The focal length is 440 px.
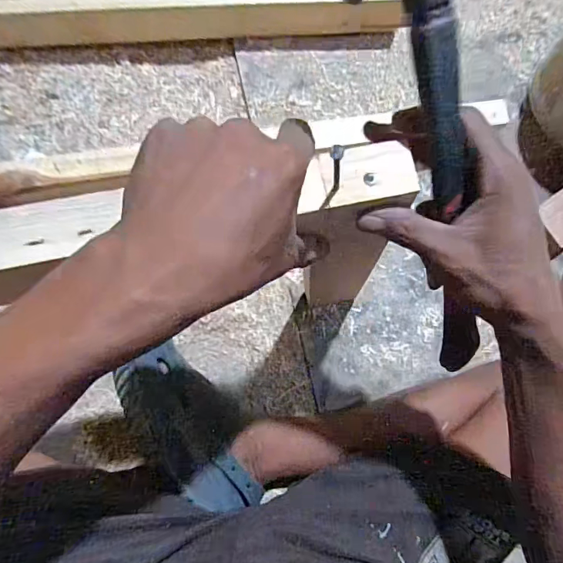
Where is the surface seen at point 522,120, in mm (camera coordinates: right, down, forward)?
(365, -241, 645)

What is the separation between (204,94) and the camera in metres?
0.66

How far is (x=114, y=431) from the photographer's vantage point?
1.876ft

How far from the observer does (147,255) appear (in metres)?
0.21

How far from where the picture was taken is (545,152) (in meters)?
0.63

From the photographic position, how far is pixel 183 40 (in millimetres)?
670

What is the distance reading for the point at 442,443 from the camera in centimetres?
45.3

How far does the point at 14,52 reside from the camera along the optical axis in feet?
2.16

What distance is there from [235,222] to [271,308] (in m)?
0.39

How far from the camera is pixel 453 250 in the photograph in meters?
0.26

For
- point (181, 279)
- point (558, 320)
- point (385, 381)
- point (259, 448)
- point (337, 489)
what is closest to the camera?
point (181, 279)

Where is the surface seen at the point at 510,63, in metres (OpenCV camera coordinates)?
(0.351, -0.330, 0.660)

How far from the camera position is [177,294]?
0.691ft

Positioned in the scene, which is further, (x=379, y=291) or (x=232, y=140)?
(x=379, y=291)

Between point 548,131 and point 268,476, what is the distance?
2.016 feet

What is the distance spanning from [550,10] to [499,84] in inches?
6.35

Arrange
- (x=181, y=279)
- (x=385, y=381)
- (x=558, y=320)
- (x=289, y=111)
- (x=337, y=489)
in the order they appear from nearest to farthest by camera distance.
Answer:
(x=181, y=279) < (x=558, y=320) < (x=337, y=489) < (x=385, y=381) < (x=289, y=111)

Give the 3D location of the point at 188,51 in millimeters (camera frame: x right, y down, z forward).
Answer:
(-128, -325, 671)

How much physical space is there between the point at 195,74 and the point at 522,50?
49.4 cm

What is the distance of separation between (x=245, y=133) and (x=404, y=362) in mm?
439

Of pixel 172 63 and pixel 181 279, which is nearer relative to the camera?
pixel 181 279

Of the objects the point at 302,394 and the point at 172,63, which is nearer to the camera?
the point at 302,394

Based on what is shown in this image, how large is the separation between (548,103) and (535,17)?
16.8 cm
